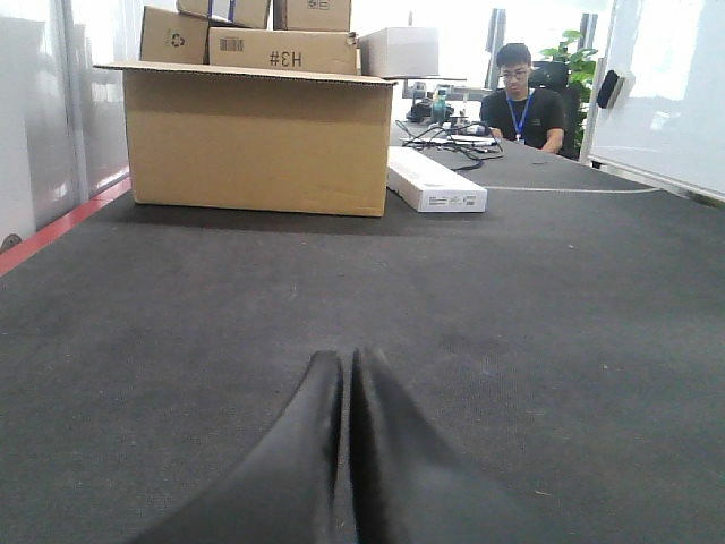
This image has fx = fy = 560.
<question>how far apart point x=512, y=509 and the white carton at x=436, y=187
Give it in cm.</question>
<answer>About 105.7 centimetres.</answer>
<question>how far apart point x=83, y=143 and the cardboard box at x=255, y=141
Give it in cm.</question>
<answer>About 34.8 centimetres.</answer>
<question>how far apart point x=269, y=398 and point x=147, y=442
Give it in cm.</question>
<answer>About 9.7 centimetres.</answer>
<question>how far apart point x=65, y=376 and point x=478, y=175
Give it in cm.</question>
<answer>About 126.5 centimetres.</answer>
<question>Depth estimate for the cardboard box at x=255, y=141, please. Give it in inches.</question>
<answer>Depth: 38.2 inches.</answer>
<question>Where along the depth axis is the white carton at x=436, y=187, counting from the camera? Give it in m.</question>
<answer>Approximately 1.102 metres.</answer>
